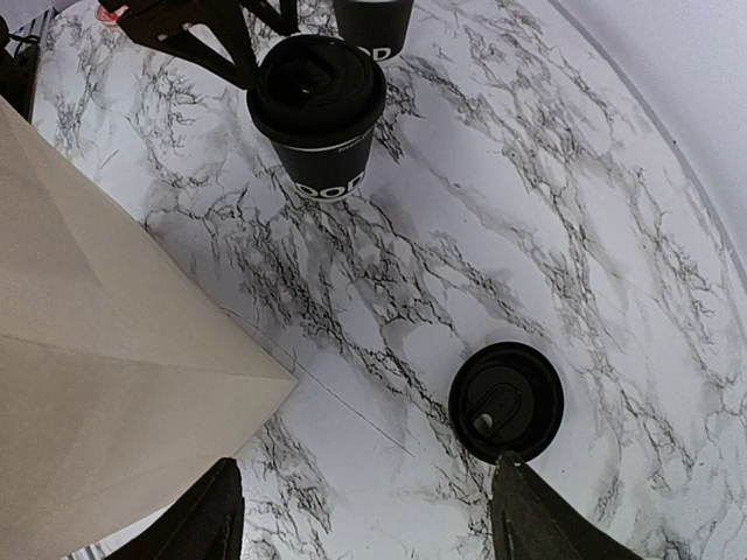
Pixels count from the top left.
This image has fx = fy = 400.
Find the offset of the cream paper bag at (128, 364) from the fingertip point, expressed in the gripper frame.
left by 2.1 in, up by 1.4 in, forward by 0.0 in
Operator check: the black round lid at (507, 390) left or right of TCP?
right
Given the gripper's current pointing direction, how far ahead of the fingertips is the black round lid at (507, 390)?
~6.0 in
